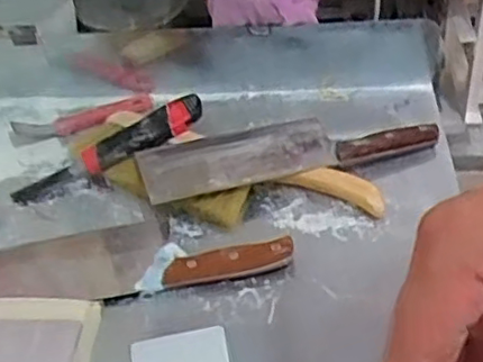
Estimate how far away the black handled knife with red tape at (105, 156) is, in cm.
76.2
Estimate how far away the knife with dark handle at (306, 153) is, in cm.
75.8
